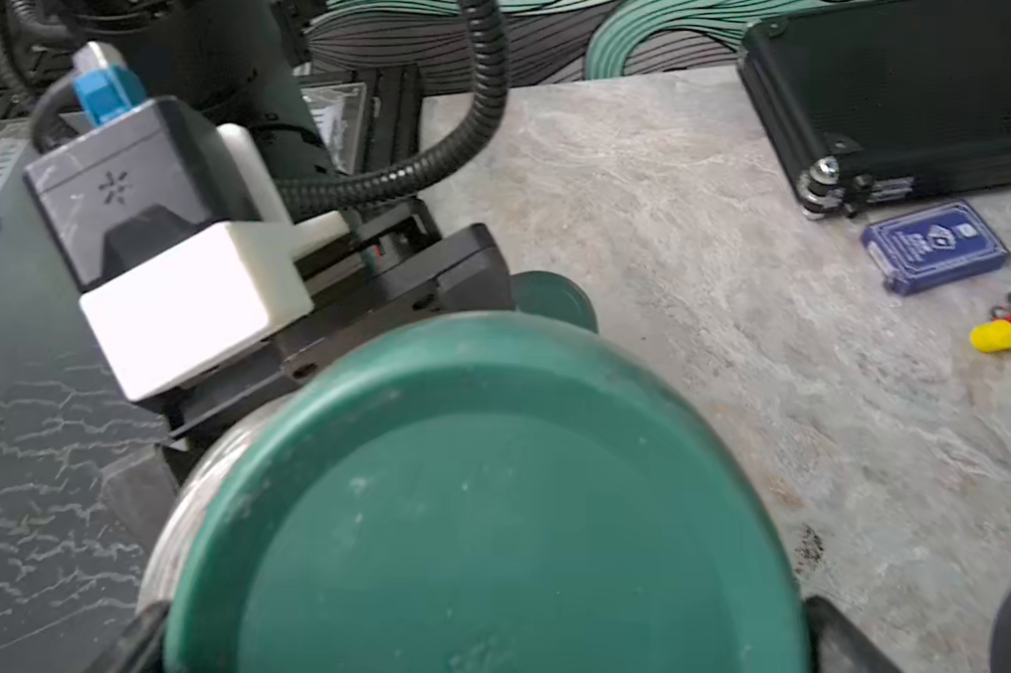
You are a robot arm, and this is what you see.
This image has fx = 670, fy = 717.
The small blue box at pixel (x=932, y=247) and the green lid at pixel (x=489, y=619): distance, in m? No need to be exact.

0.61

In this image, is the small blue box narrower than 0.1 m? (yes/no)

yes

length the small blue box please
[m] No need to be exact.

0.10

